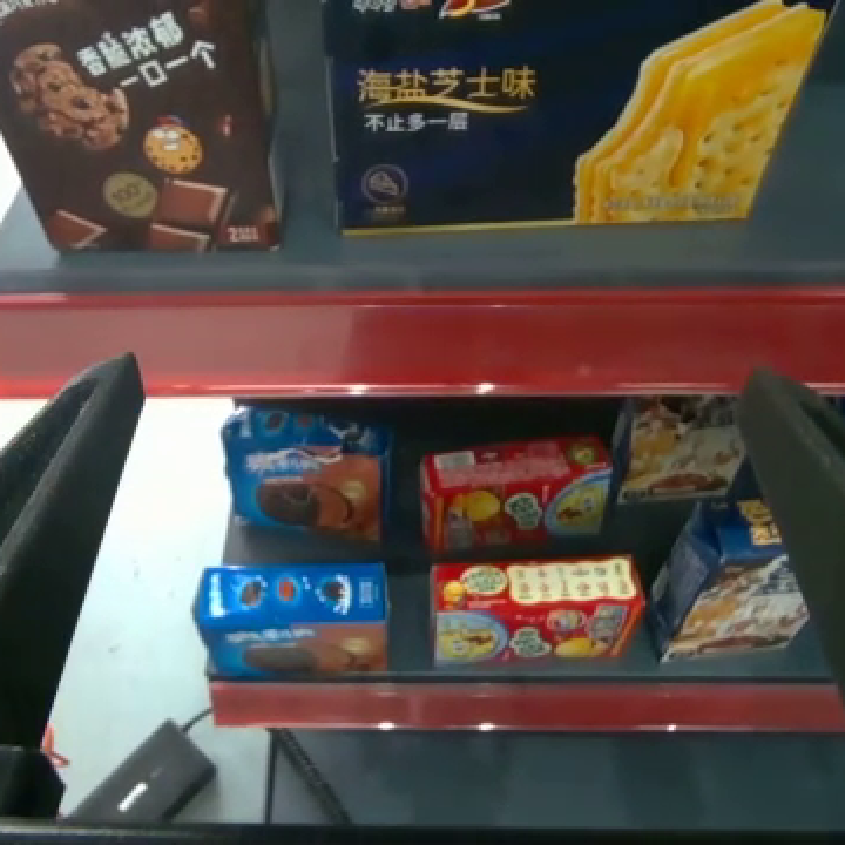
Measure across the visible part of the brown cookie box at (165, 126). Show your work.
Actual size: about 8.6 cm
Endpoints: (1, 126), (271, 126)
Size in the image = 271 - 1 = 270 px
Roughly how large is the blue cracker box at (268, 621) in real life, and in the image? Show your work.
Actual size: about 13.1 cm
Endpoints: (196, 623), (386, 618)
Size in the image = sqrt((386 - 196)^2 + (623 - 618)^2) = 190 px
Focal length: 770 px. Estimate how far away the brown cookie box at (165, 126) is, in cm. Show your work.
Distance = focal length * actual size / size in the image = 770 * 8.6 / 270 = 24.5 cm
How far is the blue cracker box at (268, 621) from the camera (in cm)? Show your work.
Distance = focal length * actual size / size in the image = 770 * 13.1 / 190 = 53.1 cm
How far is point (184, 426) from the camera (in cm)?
137.0
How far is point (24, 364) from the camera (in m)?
0.29
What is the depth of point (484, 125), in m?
0.26
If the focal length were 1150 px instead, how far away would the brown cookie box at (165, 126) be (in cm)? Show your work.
Distance = focal length * actual size / size in the image = 1150 * 8.6 / 270 = 36.6 cm
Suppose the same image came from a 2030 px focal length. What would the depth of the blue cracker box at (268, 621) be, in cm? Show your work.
Distance = focal length * actual size / size in the image = 2030 * 13.1 / 190 = 140.0 cm
